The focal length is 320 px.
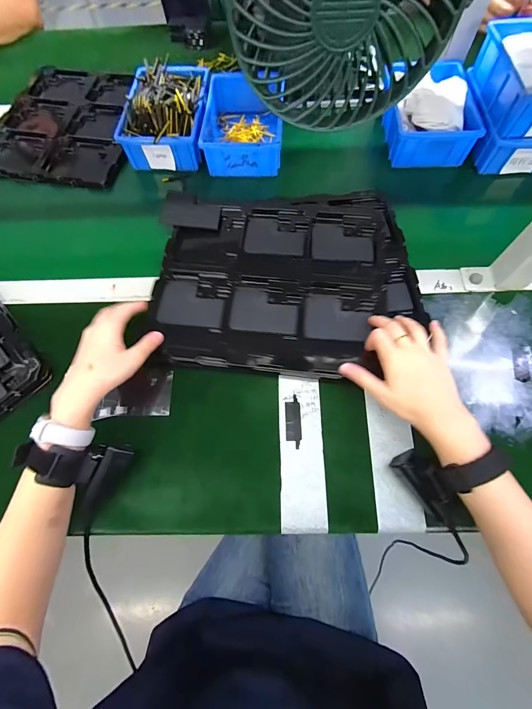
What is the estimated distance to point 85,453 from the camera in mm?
334

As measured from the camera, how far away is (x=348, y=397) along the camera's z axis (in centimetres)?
41.0

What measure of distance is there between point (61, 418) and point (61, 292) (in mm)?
271

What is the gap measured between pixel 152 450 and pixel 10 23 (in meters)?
1.08

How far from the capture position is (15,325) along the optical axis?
1.484 ft

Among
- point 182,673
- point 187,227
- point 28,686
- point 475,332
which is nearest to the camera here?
point 28,686

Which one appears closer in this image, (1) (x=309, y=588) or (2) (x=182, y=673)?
(2) (x=182, y=673)

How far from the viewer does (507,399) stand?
0.41m

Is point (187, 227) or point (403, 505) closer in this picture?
point (403, 505)

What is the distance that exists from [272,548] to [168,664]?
19.9 centimetres

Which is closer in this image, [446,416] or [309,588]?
[446,416]

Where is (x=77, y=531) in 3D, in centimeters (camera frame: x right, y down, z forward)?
(-20.7, 19.5, 35.3)

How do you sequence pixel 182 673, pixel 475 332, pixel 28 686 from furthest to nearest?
1. pixel 475 332
2. pixel 182 673
3. pixel 28 686

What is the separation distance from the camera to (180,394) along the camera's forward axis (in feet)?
1.36

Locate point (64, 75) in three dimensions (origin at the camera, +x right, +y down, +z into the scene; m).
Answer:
(-0.445, -0.615, 0.708)

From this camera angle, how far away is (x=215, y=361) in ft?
1.34

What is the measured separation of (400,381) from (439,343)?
76 mm

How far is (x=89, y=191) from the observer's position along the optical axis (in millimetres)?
576

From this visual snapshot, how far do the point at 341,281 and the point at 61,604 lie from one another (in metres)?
1.12

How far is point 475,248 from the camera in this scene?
2.190 ft

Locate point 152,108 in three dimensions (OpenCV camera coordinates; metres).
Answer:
(-0.192, -0.417, 0.543)

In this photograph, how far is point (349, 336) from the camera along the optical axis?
0.42 meters

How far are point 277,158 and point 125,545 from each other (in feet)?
4.14
